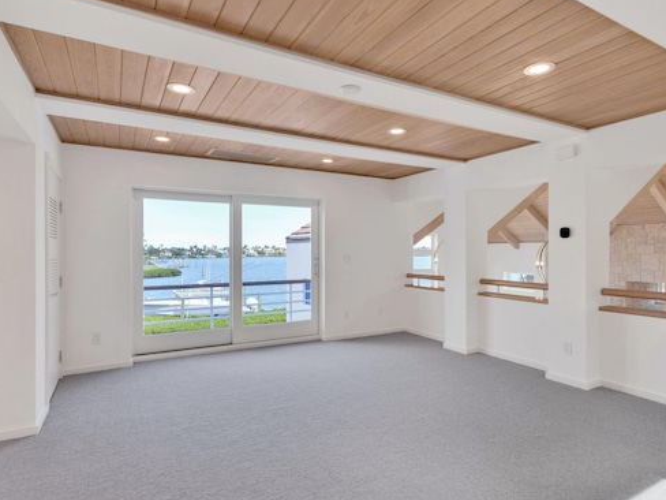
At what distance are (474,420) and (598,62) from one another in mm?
2533

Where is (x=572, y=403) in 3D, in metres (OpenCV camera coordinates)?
(2.01, 1.28, 3.46)

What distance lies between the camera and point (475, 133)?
4.01 meters

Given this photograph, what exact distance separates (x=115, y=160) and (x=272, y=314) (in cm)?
262

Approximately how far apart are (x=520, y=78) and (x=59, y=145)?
4.34 meters

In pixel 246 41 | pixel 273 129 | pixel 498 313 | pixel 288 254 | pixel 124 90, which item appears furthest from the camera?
pixel 288 254

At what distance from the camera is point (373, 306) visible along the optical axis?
6.47 m

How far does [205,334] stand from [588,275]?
4.38 metres

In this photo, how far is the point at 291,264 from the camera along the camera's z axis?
6.06 m

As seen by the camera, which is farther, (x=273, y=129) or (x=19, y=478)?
(x=273, y=129)

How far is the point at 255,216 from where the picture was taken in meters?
5.79

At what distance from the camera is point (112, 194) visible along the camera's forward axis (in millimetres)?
4922

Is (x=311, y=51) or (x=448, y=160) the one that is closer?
(x=311, y=51)

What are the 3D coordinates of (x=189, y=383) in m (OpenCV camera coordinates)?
(-1.38, 1.29, 4.27)

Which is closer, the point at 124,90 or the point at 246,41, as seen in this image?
the point at 246,41

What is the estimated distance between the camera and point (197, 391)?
4007 mm

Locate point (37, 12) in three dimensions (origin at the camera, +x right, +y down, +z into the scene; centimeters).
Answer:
(-128, -103, 201)

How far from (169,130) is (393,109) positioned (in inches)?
78.5

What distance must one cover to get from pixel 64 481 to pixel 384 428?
1935 mm

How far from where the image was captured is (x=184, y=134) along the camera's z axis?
13.9 ft

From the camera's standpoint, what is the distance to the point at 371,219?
6.47 meters

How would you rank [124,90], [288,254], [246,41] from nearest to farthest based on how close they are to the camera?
[246,41] → [124,90] → [288,254]

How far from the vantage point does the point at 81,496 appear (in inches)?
91.4
